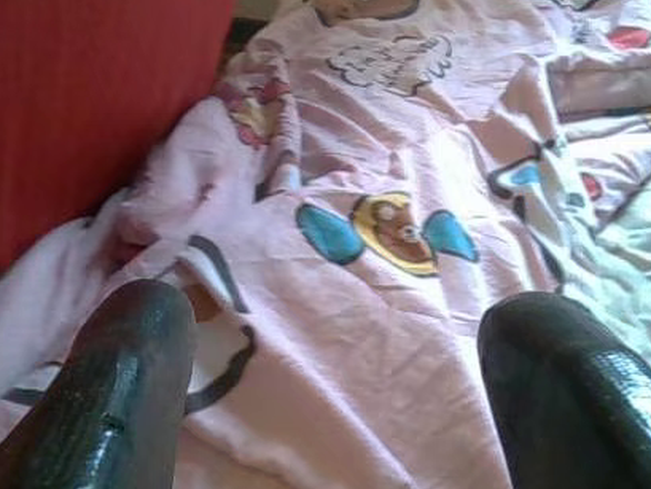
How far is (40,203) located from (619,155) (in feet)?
1.744

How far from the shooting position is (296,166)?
1.882 ft

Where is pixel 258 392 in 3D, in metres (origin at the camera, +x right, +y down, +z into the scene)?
(-0.037, 0.079, 0.333)

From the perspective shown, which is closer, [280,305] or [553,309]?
[553,309]

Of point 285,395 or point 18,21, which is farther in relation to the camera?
point 285,395

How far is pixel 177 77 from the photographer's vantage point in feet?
1.769

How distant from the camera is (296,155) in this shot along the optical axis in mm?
590

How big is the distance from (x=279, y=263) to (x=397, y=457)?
0.130 meters

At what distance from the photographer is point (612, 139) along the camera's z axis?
0.666m

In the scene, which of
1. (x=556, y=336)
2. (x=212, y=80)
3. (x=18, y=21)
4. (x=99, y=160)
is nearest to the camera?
(x=556, y=336)

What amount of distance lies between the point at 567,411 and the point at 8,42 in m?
0.289

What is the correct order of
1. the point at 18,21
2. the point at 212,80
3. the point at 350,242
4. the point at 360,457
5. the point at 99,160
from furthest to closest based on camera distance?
the point at 212,80
the point at 99,160
the point at 350,242
the point at 360,457
the point at 18,21

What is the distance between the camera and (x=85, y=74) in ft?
1.210

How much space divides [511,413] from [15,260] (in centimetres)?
42.0

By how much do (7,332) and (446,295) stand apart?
0.918 feet

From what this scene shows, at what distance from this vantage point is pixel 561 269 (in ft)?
1.596

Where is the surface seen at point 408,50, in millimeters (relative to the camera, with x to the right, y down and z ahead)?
(96, -231, 779)

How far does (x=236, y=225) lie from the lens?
402mm

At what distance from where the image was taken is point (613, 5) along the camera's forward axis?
92.0 cm

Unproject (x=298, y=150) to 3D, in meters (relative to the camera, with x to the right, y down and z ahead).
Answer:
(-0.027, -0.087, 0.598)

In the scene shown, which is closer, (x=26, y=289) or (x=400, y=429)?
(x=400, y=429)

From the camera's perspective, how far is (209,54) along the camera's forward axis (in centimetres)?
59.7

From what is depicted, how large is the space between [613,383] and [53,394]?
6.2 centimetres
